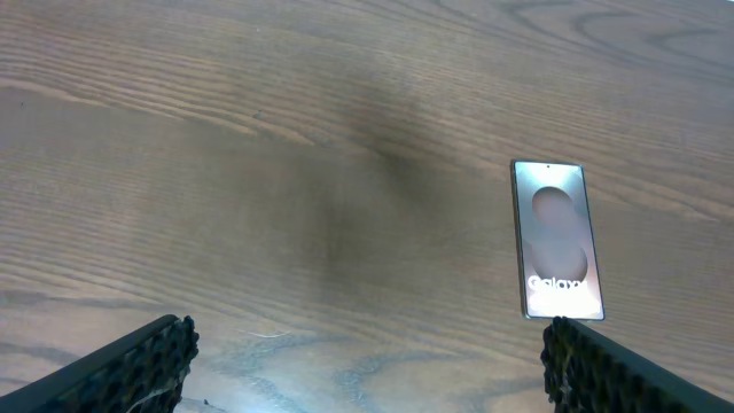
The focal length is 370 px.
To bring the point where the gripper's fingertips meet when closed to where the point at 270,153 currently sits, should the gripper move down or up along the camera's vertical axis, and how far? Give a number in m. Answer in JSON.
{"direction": "up", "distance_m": 0.090}

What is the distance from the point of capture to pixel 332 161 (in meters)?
0.390

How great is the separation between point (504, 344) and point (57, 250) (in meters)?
0.418

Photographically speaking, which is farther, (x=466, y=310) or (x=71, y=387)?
(x=466, y=310)

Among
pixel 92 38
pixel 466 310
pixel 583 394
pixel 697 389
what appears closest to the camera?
pixel 697 389

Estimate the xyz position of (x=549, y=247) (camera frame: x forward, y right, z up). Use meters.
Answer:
(0.376, 0.182, -0.040)

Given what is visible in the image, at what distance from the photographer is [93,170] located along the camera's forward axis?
365mm

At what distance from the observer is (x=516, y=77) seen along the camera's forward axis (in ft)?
1.469

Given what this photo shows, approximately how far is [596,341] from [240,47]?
1.499ft

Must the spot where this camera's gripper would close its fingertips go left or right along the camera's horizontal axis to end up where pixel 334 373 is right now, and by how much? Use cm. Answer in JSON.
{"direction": "left", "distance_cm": 3.0}

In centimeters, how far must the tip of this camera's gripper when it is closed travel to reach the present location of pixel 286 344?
25.8

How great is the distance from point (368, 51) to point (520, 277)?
0.305m

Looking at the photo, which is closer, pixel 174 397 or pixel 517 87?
pixel 174 397

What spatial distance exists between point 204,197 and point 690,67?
24.12 inches

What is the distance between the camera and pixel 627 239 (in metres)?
0.387

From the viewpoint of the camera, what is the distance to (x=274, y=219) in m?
0.363

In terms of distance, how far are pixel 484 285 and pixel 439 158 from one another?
5.45 inches

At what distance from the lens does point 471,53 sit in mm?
455

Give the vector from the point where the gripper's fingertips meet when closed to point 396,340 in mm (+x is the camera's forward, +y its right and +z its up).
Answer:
(240, 25, -86)

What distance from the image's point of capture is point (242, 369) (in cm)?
31.7

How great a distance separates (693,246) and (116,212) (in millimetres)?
587

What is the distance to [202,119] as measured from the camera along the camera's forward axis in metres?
0.394

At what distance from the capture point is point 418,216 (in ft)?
1.237

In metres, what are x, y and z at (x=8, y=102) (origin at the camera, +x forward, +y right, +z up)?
(0.381, -0.373, 0.108)

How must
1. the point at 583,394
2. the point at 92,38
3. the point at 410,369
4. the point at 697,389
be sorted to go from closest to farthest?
the point at 697,389 < the point at 583,394 < the point at 410,369 < the point at 92,38

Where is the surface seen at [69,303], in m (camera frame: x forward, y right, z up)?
(0.323, -0.263, -0.084)

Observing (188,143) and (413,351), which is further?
(188,143)
